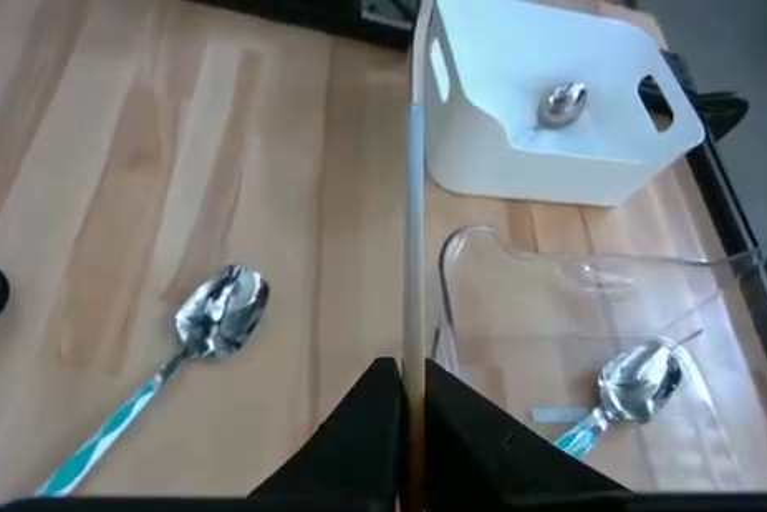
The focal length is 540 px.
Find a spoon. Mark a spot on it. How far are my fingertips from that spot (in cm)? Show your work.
Where the fingertips would meet: pixel (415, 385), depth ~ 10.9 cm
Spoon: pixel (640, 378), depth ~ 33.3 cm
Forward = object depth - fingertip depth = 33.3 - 10.9 = 22.4 cm
Right of the fingertips ~ 16.1 cm
Down from the fingertips ~ 3.5 cm
Total distance = sqrt(forward**2 + right**2 + down**2) = sqrt(22.4**2 + 16.1**2 + 3.5**2) = 27.8 cm
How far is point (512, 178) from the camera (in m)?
0.404
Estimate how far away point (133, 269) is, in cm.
31.1
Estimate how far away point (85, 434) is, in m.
0.260
